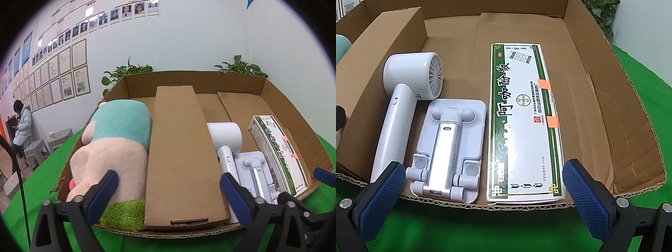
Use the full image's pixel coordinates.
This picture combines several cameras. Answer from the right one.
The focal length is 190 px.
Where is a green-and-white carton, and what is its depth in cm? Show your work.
Position in the image: (523, 121)
Opposite edges: (489, 123), (558, 123)
Span in pixels = 558 - 489 = 69 px
Real span: about 6.0 cm
Depth = focal length * real span / span in pixels = 190 * 6.0 / 69 = 16.5 cm
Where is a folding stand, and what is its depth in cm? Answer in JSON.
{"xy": [449, 149], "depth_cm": 16.1}
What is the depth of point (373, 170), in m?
0.14
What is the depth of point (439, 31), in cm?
31.5
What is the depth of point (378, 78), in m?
0.18
